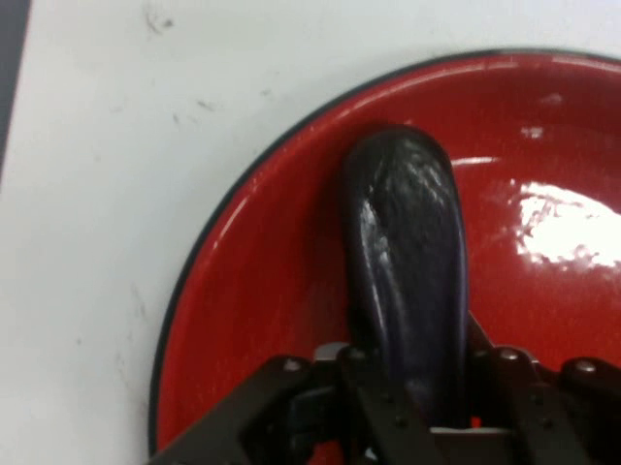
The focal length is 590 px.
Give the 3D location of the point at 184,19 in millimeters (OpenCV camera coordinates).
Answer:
(-54, -91, 252)

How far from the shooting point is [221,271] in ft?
0.695

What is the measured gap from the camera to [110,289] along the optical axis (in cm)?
23.5

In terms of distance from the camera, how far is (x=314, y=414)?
133 millimetres

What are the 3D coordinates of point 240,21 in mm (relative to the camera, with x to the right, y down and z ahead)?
(-30, -90, 251)

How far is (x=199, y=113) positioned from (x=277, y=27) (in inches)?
1.96

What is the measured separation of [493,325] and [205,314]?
0.107m

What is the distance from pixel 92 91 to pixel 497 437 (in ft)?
0.695

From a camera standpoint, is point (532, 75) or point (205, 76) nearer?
point (532, 75)

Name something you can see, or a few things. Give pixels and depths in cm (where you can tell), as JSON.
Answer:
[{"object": "red plate", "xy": [252, 291], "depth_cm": 22.1}, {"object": "aubergine", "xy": [408, 252]}]

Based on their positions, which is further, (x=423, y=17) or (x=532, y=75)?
(x=423, y=17)

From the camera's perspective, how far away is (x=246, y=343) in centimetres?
22.1

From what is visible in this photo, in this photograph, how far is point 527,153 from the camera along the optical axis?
0.228 meters

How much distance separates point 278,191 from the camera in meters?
0.213

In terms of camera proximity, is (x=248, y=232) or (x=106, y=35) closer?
(x=248, y=232)

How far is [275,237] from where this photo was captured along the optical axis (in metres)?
0.220

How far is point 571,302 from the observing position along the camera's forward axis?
0.220m
